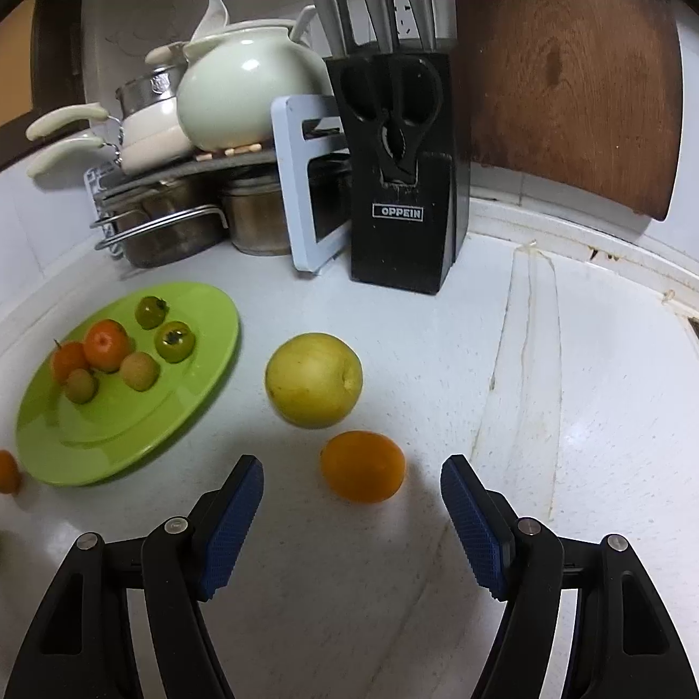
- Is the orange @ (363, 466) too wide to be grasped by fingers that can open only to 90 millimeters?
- no
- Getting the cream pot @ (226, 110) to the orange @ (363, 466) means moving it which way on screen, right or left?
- right
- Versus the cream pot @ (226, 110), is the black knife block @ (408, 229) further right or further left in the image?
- right
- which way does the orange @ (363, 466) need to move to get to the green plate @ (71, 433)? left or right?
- left
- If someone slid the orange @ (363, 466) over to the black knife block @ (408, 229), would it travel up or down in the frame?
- up
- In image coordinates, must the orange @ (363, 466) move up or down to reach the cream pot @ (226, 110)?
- up
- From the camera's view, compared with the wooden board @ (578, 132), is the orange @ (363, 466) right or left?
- left
